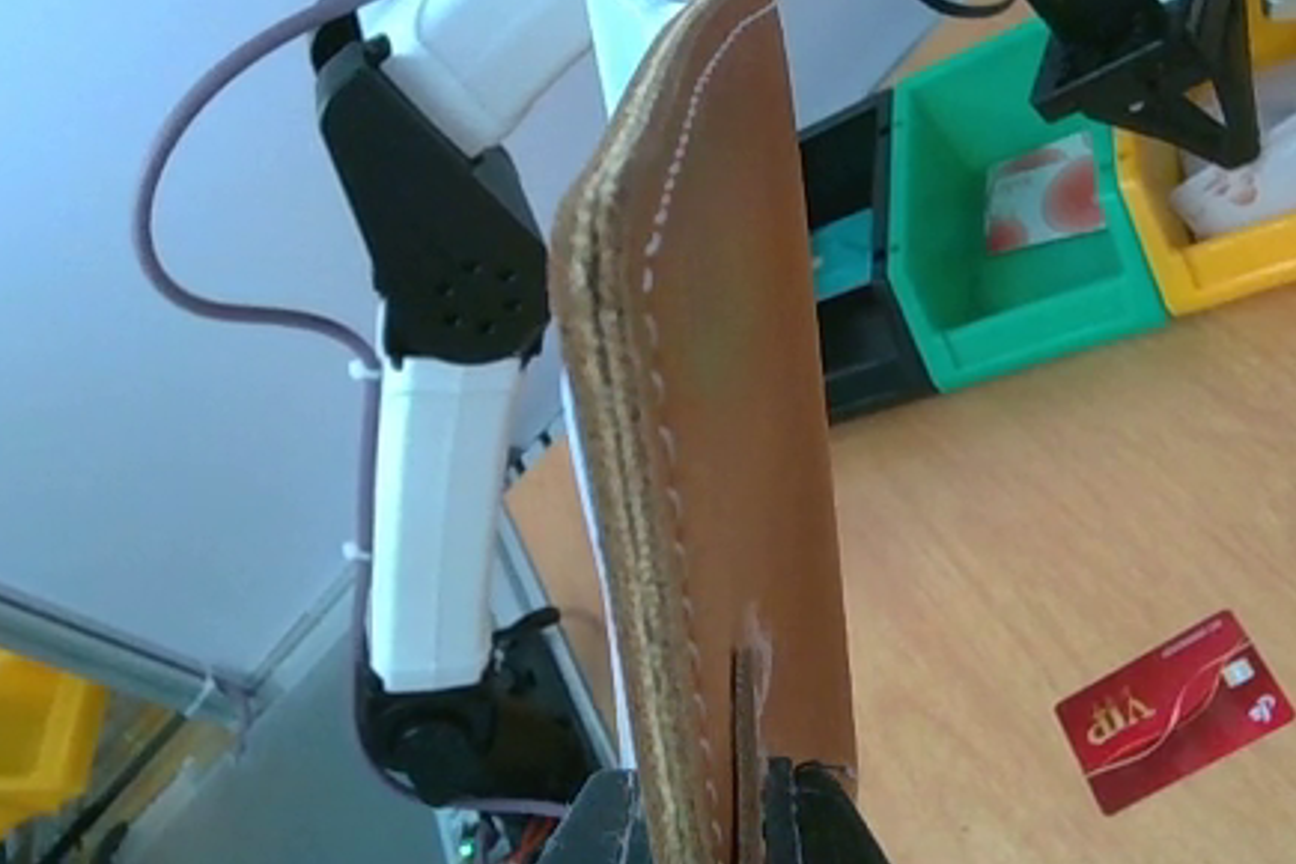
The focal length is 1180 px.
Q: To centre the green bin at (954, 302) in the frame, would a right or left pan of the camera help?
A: right
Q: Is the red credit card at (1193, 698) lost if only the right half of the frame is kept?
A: no
